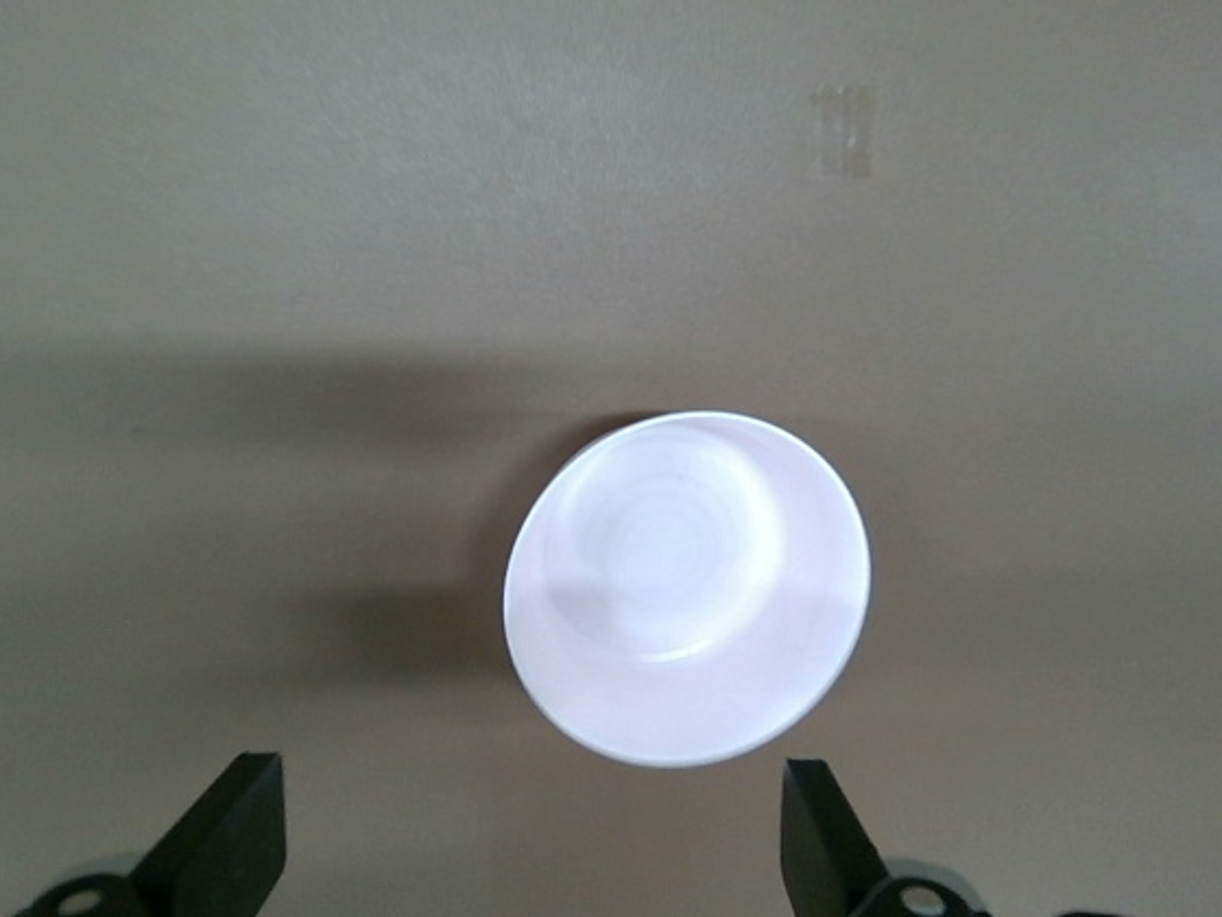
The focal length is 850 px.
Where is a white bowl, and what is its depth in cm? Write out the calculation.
Location: (686, 577)
Edge pixels: (505, 589), (867, 589)
Size in pixels = 867 - 505 = 362 px
Real size: about 12.8 cm
Distance from the camera = focal length * real size / size in pixels = 850 * 12.8 / 362 = 30.1 cm
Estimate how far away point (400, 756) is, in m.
0.320
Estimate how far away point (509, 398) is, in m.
0.293
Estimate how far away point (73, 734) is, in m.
0.296
